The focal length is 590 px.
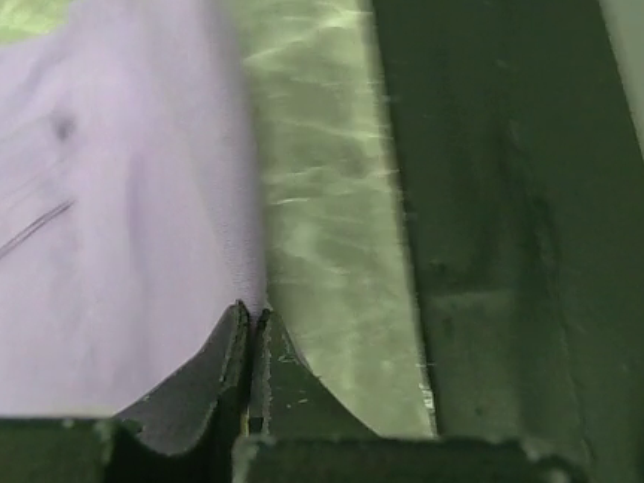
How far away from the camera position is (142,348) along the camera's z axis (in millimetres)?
293

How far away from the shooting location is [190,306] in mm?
291

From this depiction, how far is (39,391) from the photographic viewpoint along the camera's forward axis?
0.960 feet

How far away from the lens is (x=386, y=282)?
11.55 inches

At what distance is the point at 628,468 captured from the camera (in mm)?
266

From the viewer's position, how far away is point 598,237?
285 mm

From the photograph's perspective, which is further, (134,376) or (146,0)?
(146,0)

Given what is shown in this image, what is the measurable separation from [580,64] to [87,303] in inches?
11.06

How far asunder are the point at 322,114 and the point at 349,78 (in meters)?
0.024

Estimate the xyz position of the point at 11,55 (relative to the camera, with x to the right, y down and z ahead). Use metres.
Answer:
(-0.183, -0.109, 0.331)

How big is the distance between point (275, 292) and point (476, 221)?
106 mm

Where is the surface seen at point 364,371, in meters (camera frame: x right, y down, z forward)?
(0.020, 0.064, 0.286)

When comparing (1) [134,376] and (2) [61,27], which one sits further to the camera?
(2) [61,27]

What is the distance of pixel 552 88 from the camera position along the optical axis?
301mm

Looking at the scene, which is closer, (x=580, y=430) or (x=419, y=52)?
(x=580, y=430)

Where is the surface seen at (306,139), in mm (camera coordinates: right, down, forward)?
(-9, -54, 310)

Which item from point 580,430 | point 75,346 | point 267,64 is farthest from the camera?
point 267,64

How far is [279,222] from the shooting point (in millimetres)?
302

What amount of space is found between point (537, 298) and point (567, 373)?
3.6cm

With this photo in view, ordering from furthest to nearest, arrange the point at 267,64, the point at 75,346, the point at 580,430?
the point at 267,64 → the point at 75,346 → the point at 580,430

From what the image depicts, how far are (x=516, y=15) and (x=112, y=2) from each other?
224 millimetres

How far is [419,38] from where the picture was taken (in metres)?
0.314

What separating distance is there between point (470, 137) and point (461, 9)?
71 mm
